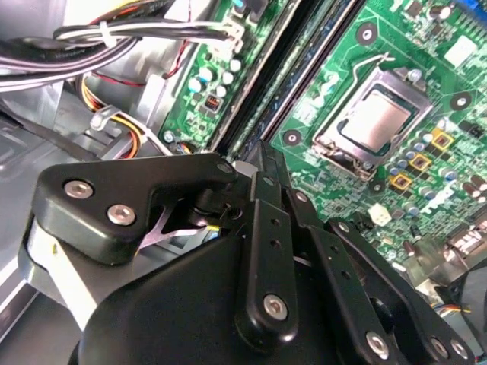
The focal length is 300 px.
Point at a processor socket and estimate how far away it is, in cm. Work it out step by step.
Pixel: (376, 114)
Opposite edges: (334, 162), (406, 80)
Size in the image = √((406 − 334)² + (162 − 80)²) = 109 px
Physical size ≈ 6.7 cm
Depth = focal length × physical size ÷ size in the image = 300 × 6.7 ÷ 109 = 18.4 cm
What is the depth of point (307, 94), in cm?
19.2
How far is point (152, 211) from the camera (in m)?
0.100
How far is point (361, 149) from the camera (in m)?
0.203
